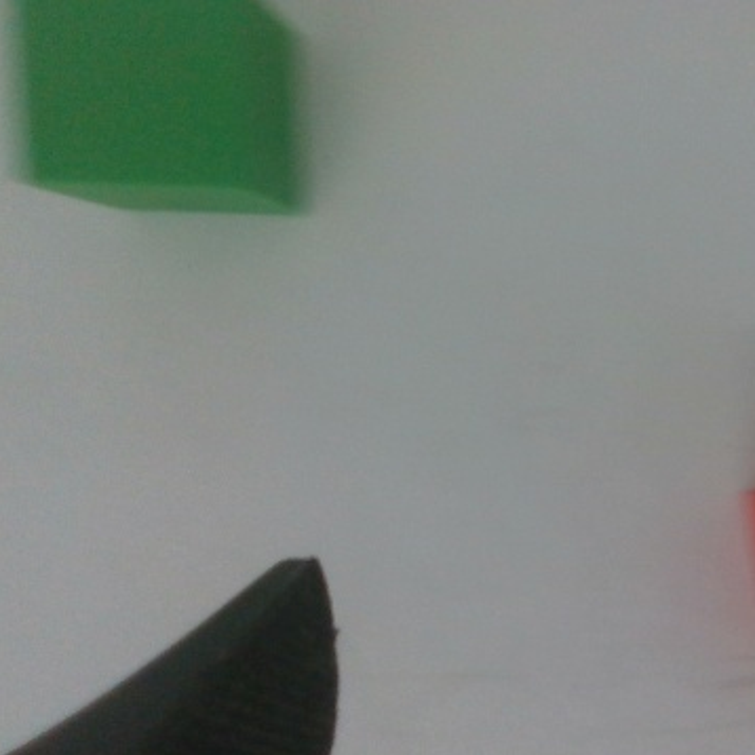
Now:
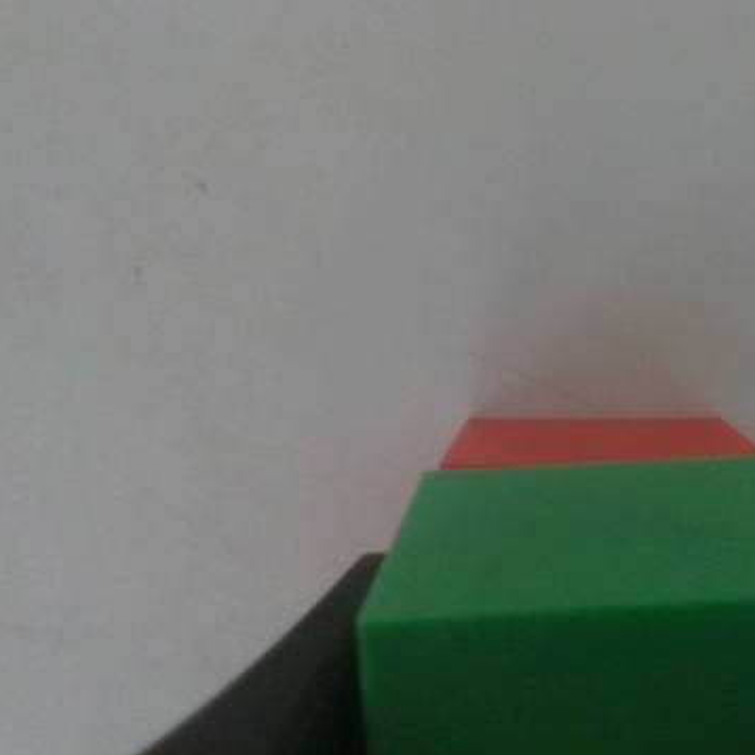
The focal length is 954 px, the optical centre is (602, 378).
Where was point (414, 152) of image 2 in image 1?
[671, 333]
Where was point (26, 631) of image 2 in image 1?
[467, 680]
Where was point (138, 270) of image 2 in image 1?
[510, 436]
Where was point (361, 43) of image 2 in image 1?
[628, 269]
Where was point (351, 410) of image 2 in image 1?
[653, 505]
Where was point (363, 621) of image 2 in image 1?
on the gripper
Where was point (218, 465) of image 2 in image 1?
[575, 553]
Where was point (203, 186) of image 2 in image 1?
[544, 376]
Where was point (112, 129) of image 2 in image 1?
[484, 350]
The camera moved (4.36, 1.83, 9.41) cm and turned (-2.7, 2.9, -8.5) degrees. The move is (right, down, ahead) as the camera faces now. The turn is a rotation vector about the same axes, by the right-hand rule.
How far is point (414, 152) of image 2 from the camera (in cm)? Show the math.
Match in image 1: (671, 333)
Lens distortion: small
With the camera's turn undone = (671, 333) rotated by (2.7, -2.9, 8.5) degrees = (632, 295)
Disparity in x = 632 − 414 = 218 px
Pixels from centre = 632 − 602 = 30 px
Depth = (focal length × move right − pixels from centre × move ahead) ÷ disparity = (954 × 4.36 − 30 × 9.41) ÷ 218 = (4159.44 − 282.3) ÷ 218 = 3877.14 ÷ 218 = 17.8 cm
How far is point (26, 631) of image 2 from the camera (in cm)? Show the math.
Match in image 1: (467, 680)
Lens distortion: small
With the camera's turn undone = (467, 680) rotated by (2.7, -2.9, 8.5) degrees = (380, 607)
Disparity in x = 380 − 26 = 354 px
Pixels from centre = 380 − 602 = -222 px
Depth = (focal length × move right − pixels from centre × move ahead) ÷ disparity = (954 × 4.36 − (-222) × 9.41) ÷ 354 = (4159.44 − (-2089.02)) ÷ 354 = 6248.46 ÷ 354 = 17.7 cm
